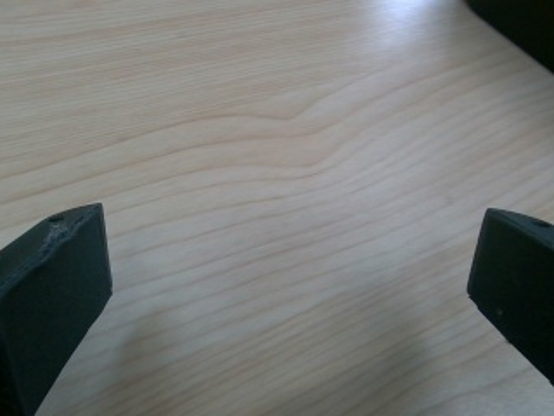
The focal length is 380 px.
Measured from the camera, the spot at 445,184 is 5.5 inches away.
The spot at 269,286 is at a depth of 4.5 inches.
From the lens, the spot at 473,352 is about 4.2 inches away.
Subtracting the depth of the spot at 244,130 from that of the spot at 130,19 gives 1.4 inches.
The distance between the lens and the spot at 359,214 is 5.1 inches.
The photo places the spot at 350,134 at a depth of 5.9 inches.
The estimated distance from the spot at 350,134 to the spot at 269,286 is 2.8 inches.
